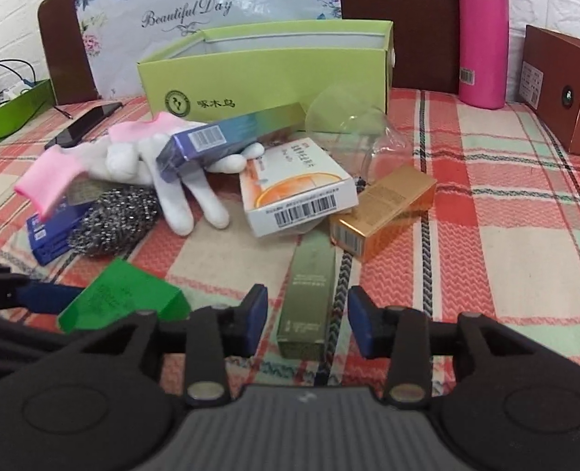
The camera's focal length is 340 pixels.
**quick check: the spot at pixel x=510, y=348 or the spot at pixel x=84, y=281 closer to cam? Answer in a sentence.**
Of the spot at pixel x=510, y=348 and the spot at pixel x=84, y=281, nearest the camera position is the spot at pixel x=510, y=348.

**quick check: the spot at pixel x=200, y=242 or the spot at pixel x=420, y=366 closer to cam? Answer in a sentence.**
Of the spot at pixel x=200, y=242 and the spot at pixel x=420, y=366, nearest the camera position is the spot at pixel x=420, y=366.

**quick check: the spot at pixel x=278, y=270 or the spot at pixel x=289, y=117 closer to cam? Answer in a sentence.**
Of the spot at pixel x=278, y=270 and the spot at pixel x=289, y=117, nearest the camera position is the spot at pixel x=278, y=270.

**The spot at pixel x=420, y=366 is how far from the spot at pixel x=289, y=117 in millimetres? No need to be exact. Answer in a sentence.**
The spot at pixel x=289, y=117 and the spot at pixel x=420, y=366 sit about 271 millimetres from each other.

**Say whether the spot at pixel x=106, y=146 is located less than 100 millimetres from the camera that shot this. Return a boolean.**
False

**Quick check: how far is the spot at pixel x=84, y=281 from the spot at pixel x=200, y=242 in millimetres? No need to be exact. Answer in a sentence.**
The straight-line distance between the spot at pixel x=84, y=281 and the spot at pixel x=200, y=242 is 92 millimetres.

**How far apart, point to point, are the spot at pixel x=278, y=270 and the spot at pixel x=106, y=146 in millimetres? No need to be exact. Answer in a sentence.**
The spot at pixel x=106, y=146 lies at a distance from the spot at pixel x=278, y=270 of about 190 millimetres.

